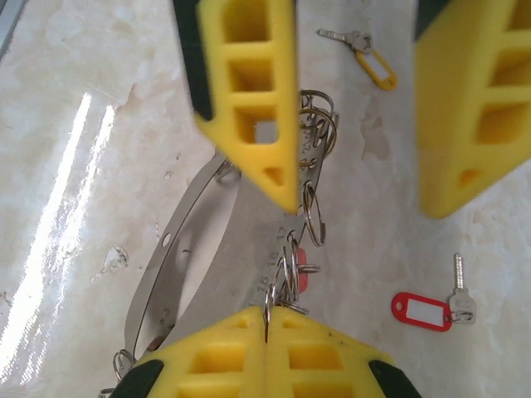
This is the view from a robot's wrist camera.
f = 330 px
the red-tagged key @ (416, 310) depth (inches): 9.4
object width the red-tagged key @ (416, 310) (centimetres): 2.2
